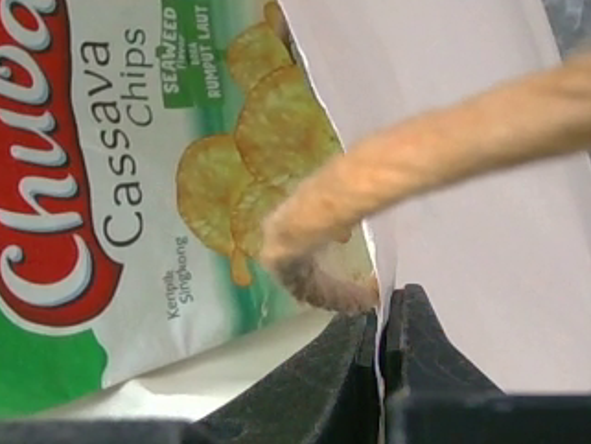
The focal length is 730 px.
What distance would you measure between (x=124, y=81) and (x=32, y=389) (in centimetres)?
12.5

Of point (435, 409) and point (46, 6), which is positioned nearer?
point (435, 409)

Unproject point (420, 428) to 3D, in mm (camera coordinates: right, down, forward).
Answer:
(6, 10, 34)

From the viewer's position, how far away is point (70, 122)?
11.59 inches

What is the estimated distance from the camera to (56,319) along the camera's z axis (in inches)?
11.06

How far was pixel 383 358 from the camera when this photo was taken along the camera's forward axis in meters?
0.101

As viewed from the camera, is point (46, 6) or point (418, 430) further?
point (46, 6)

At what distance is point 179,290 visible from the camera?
0.320m

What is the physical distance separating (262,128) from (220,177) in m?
0.034

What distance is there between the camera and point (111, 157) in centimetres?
30.5

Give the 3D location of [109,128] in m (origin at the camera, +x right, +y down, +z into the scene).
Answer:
(-0.073, -0.038, 0.306)

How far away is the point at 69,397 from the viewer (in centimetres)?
28.2

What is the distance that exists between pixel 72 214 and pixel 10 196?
0.024 metres

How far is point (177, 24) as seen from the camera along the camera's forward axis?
33.3 cm

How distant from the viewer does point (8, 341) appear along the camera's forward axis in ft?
0.882

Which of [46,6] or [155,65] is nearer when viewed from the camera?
[46,6]

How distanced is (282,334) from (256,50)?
13.7cm

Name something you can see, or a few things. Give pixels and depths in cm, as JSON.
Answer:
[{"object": "Chuba Cassava Chips packet", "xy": [39, 139], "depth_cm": 28.4}]
